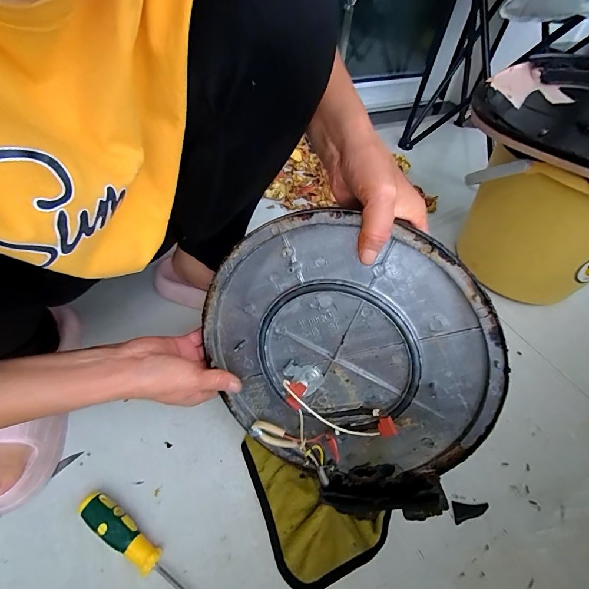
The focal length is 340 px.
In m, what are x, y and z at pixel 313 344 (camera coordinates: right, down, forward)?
(0.019, 0.049, 0.333)

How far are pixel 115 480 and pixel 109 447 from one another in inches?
1.58

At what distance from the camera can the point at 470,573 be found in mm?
365

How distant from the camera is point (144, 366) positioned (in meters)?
0.301

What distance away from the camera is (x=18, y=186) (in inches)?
6.23

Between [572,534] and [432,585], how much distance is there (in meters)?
0.195

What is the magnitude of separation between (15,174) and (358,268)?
232 millimetres

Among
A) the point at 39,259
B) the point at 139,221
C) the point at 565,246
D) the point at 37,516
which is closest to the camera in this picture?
the point at 39,259

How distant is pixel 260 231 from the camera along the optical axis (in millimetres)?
303

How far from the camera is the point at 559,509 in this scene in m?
0.417

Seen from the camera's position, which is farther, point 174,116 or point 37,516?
point 37,516

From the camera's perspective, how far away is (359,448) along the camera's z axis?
0.351m

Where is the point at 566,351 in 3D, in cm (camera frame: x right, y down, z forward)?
(46.5, 9.7, 57.9)

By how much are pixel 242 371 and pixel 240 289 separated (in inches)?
3.79

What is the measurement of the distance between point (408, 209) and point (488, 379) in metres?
0.153

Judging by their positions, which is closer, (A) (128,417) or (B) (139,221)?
(B) (139,221)

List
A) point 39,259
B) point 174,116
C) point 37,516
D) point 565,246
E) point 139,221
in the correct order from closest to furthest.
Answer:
point 39,259
point 174,116
point 139,221
point 37,516
point 565,246

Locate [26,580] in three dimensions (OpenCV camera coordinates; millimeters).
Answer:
(-263, 281, 332)

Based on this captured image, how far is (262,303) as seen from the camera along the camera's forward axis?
340mm

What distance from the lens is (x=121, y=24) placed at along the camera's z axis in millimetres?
170

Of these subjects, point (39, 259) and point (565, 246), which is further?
point (565, 246)

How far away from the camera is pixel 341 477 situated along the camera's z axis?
359mm

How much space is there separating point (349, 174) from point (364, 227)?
48 millimetres
